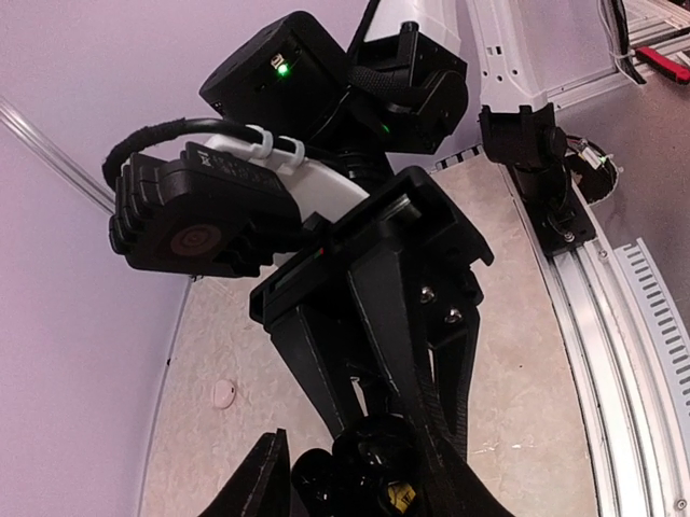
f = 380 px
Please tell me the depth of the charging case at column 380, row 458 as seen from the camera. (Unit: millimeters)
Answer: The range from the camera to the charging case at column 380, row 458 is 96 mm.
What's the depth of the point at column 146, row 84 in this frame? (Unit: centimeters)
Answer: The estimated depth of the point at column 146, row 84 from the camera is 55.1 cm.
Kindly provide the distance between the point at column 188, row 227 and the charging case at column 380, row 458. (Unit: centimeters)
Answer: The distance from the point at column 188, row 227 to the charging case at column 380, row 458 is 8.2 cm.
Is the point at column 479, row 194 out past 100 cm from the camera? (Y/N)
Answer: N.
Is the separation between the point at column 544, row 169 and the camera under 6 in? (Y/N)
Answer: N.
